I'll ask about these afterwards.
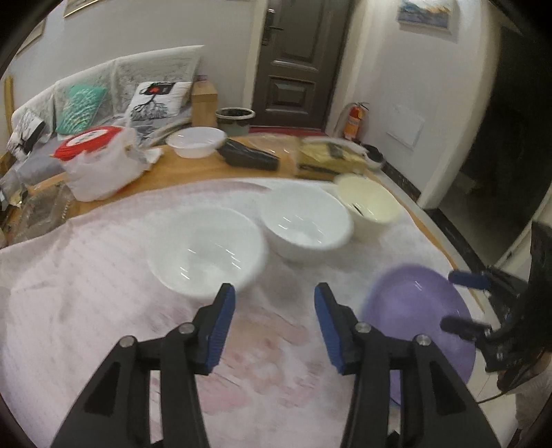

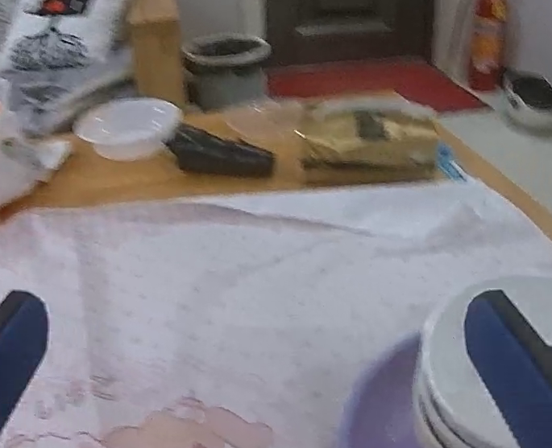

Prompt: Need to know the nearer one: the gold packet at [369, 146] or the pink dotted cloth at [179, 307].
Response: the pink dotted cloth

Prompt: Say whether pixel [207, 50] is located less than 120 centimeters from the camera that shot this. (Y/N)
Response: N

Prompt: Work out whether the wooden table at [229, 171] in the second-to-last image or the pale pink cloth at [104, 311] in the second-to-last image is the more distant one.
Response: the wooden table

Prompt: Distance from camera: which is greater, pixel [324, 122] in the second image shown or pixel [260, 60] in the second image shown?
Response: pixel [260, 60] in the second image shown

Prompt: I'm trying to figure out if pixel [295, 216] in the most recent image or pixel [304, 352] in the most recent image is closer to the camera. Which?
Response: pixel [304, 352] in the most recent image

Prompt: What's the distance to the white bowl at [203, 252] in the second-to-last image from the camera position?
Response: around 25.5 centimeters

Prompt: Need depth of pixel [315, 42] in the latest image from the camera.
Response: around 212.8 centimeters

